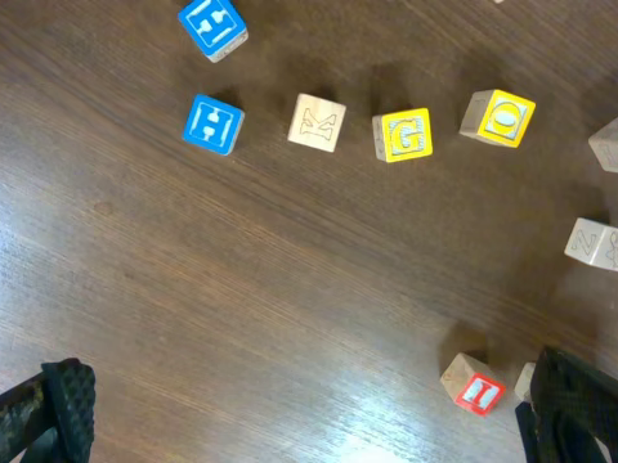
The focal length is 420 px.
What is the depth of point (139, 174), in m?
0.297
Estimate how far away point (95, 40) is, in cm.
27.4
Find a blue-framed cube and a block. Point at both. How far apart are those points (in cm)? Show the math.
Blue-framed cube: pixel (215, 117), depth ≈ 26.1 cm
Block: pixel (498, 111), depth ≈ 26.8 cm
Offset across the image ≈ 18.1 cm
Depth offset = 26.8 − 26.1 = 0.7 cm
Total distance = √(offset across the image² + depth offset²) = √(18.1² + 0.7²) = 18.1 cm
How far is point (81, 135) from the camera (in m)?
0.288
